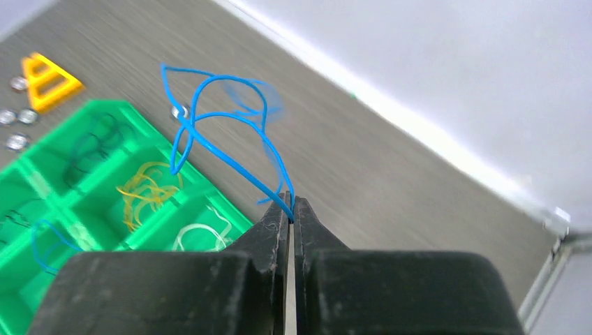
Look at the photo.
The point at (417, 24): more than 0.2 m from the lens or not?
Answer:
Yes
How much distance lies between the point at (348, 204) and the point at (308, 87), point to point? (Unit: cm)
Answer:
Approximately 24.5 cm
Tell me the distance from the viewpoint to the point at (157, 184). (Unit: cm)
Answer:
Approximately 52.6 cm
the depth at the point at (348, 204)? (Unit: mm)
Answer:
Approximately 519 mm
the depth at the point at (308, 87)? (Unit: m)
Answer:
Approximately 0.597 m
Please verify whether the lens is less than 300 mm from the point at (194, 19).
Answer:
No
